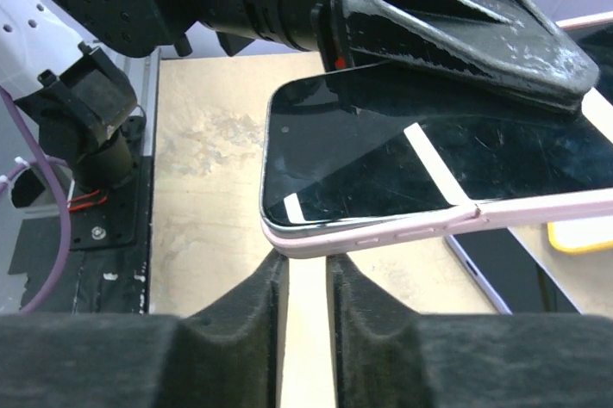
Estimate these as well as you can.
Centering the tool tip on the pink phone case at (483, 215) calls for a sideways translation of 0.049 m to the right.
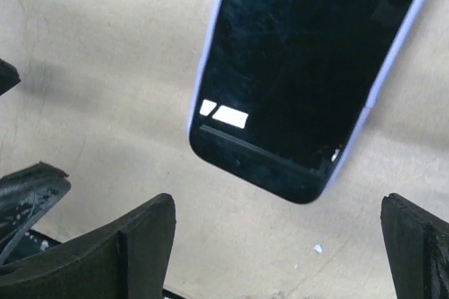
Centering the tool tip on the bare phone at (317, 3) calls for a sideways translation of 0.015 m to the right.
